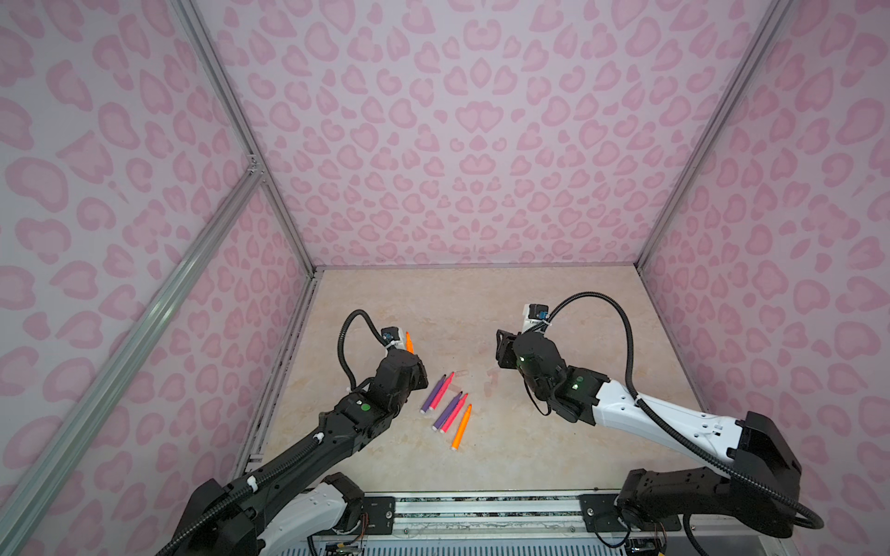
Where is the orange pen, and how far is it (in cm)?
(464, 420), 87.9 cm
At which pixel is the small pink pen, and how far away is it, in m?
(439, 396), 0.918 m
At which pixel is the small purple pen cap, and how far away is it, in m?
(428, 404), 0.905 m
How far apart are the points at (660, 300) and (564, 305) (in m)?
0.70
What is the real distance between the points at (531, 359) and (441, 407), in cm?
41.0
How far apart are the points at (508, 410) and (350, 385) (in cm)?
43.8
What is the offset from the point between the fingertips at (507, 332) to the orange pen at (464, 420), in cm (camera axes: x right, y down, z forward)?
-9.8, 23.0, 7.7
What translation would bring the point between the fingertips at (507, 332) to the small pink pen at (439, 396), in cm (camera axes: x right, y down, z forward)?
-16.5, 18.3, 11.6
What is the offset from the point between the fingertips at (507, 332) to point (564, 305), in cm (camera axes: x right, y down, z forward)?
8.9, -6.6, -13.8
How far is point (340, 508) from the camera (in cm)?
62.4
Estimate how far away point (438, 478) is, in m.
0.80
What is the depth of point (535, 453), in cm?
83.4
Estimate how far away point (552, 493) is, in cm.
79.1
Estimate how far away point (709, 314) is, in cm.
95.8
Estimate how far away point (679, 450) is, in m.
0.48
